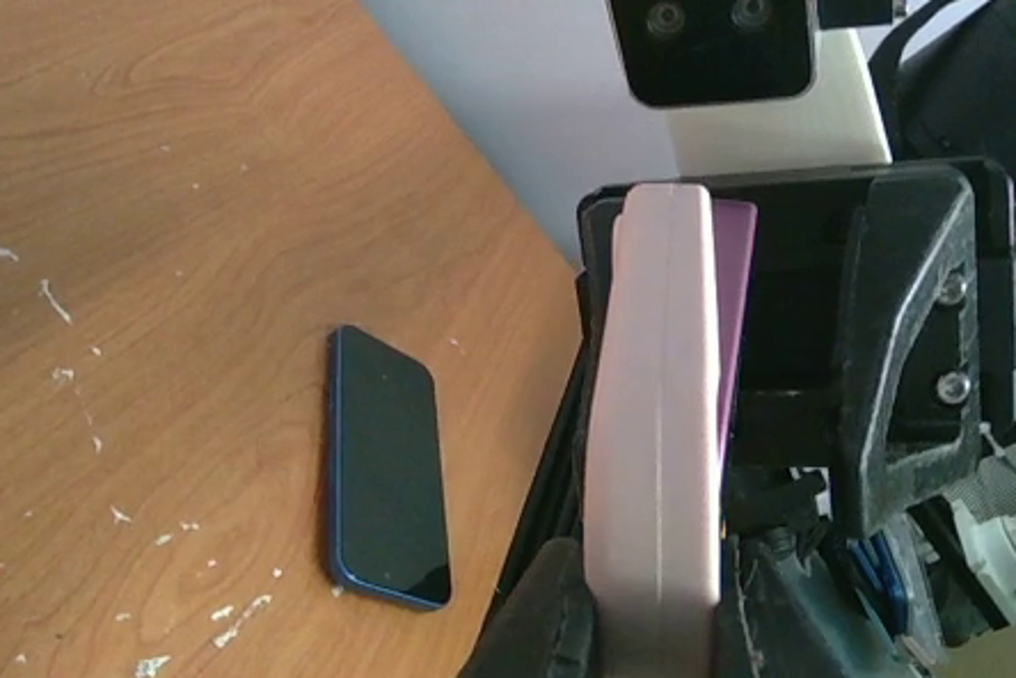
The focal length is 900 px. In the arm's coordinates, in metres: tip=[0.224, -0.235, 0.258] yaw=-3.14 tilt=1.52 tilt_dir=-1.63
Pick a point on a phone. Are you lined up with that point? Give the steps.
Phone: pixel (387, 507)
Where the gripper would land if lowered vertically: below the picture
Error right in the picture: about 0.106 m
Error up in the picture: about 0.252 m
Picture right, in the arm's axes = (cos(yaw), sin(yaw)) = (cos(-3.14), sin(-3.14)) = (-1.000, -0.002)
Picture up, in the arm's axes = (-sin(yaw), cos(yaw)) = (0.002, -1.000)
Move = error right * picture right + error up * picture up = 0.106 * (-1.000, -0.002) + 0.252 * (0.002, -1.000) = (-0.105, -0.252) m
Goal = tip + move = (0.224, -0.235) + (-0.105, -0.252) = (0.119, -0.487) m
Distance to move = sqrt((-0.105)^2 + (-0.252)^2) = 0.273 m
Lined up (within 0.02 m)? 0.273 >= 0.02, so no
